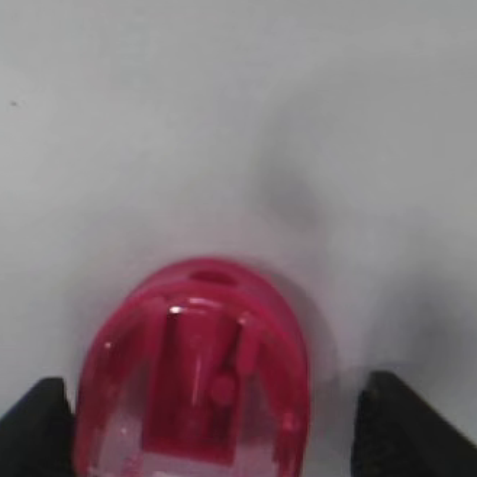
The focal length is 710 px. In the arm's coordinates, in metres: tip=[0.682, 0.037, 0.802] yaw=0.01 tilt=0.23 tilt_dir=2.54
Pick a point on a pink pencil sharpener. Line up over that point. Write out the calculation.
Pink pencil sharpener: at (189, 387)
Spot straight below the gripper: (208, 395)
Error right in the picture ≈ -0.002 m
Error up in the picture ≈ 0.006 m
Picture right, in the arm's axes = (cos(yaw), sin(yaw)) = (cos(0.01), sin(0.01)) = (1.000, 0.010)
Picture up, in the arm's axes = (-sin(yaw), cos(yaw)) = (-0.010, 1.000)
Move = error right × picture right + error up × picture up = -0.002 × (1.000, 0.010) + 0.006 × (-0.010, 1.000) = (-0.002, 0.006) m
Goal = tip + move = (0.682, 0.037) + (-0.002, 0.006) = (0.680, 0.043) m
Length of the move = √((-0.002)² + 0.006²) = 0.006 m
Lined up before moving (within 0.02 m)? 0.006 < 0.02, so yes
